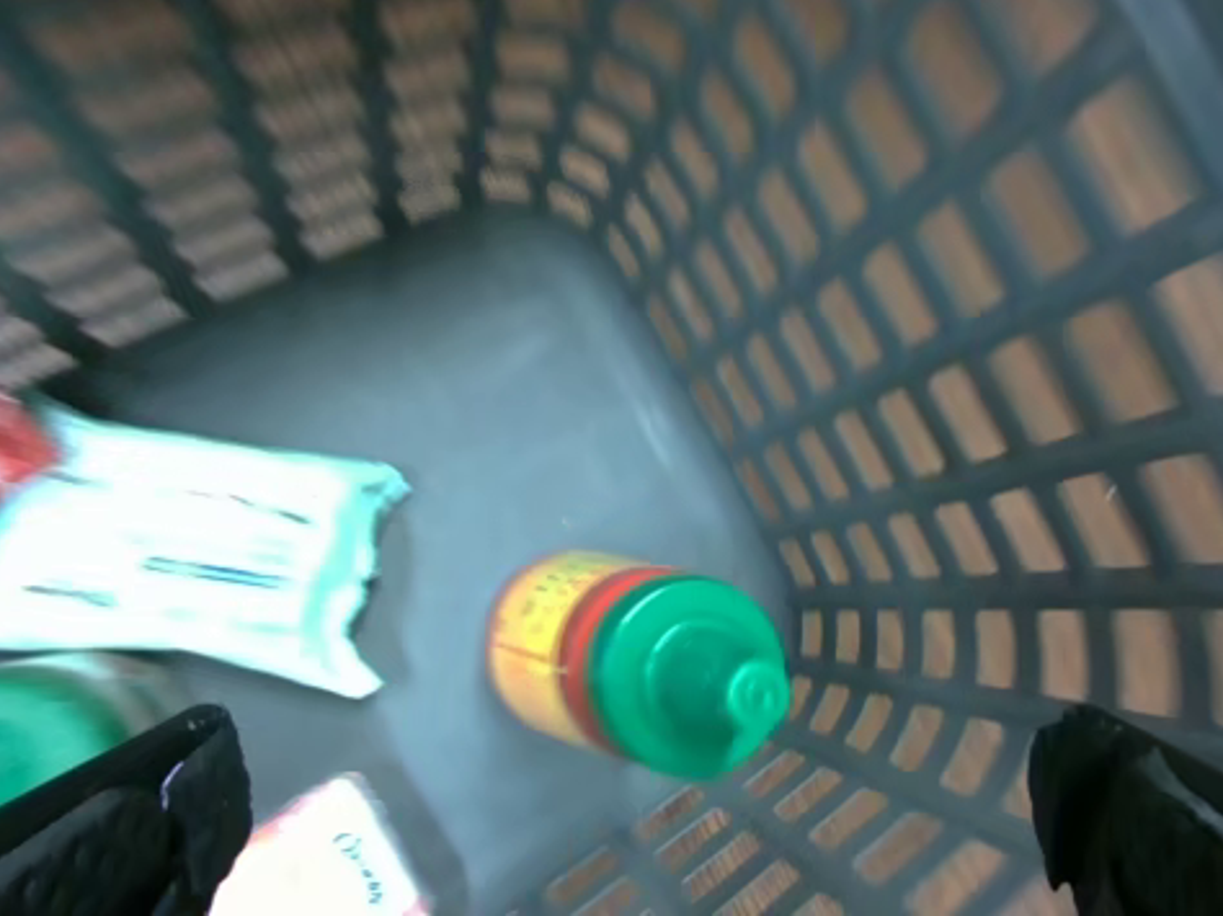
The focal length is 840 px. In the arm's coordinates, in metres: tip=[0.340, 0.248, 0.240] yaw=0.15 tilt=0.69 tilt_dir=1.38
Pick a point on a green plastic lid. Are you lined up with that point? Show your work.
Green plastic lid: pixel (687, 669)
Going straight down, the gripper lands at: (508, 669)
Offset right in the picture ~ 0.024 m
Offset up in the picture ~ 0.005 m
Picture right, in the arm's axes = (cos(yaw), sin(yaw)) = (cos(0.15), sin(0.15)) = (0.989, 0.149)
Picture up, in the arm's axes = (-sin(yaw), cos(yaw)) = (-0.149, 0.989)
Move = offset right * picture right + offset up * picture up = 0.024 * (0.989, 0.149) + 0.005 * (-0.149, 0.989) = (0.023, 0.009) m
New position = tip + move = (0.340, 0.248) + (0.023, 0.009) = (0.363, 0.257) m
Length of the move = sqrt(0.023**2 + 0.009**2) = 0.025 m
Lined up (within 0.02 m)? 0.025 >= 0.02, so no
